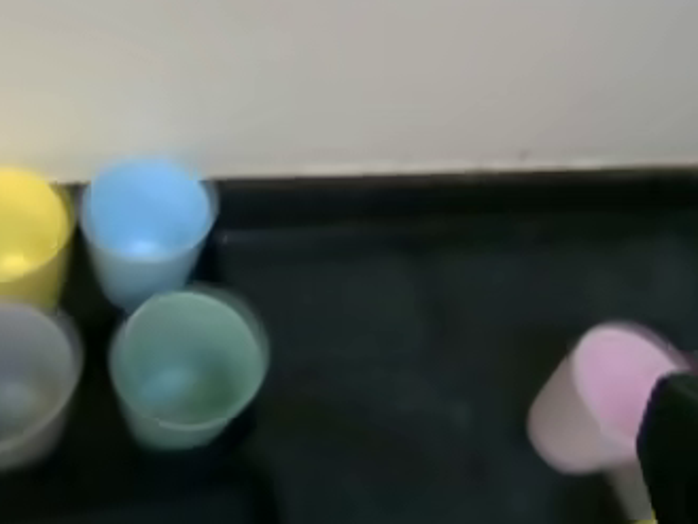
- Suppose a tracker confused the two and placed the pink cup seen at (603, 402) at the racked cups seen at (185, 363)'s location. In the image, is its error toward the right or left?
- Left
- To pan the camera from the racked cups seen at (185, 363) toward the pink cup seen at (603, 402), which way should it turn, right or left?
- Right
